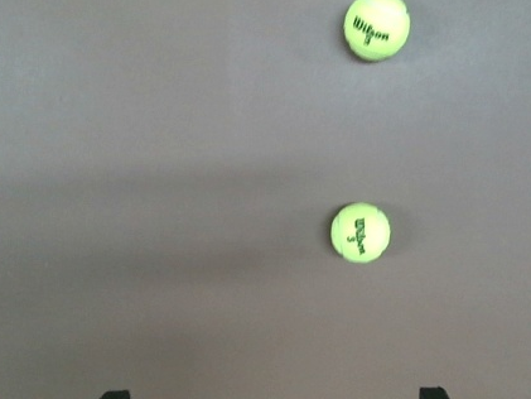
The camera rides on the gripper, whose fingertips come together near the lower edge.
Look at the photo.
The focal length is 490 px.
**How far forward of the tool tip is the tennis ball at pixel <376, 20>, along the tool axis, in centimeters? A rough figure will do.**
36 centimeters

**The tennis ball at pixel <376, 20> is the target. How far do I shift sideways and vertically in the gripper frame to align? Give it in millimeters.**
right 84 millimeters and up 223 millimeters

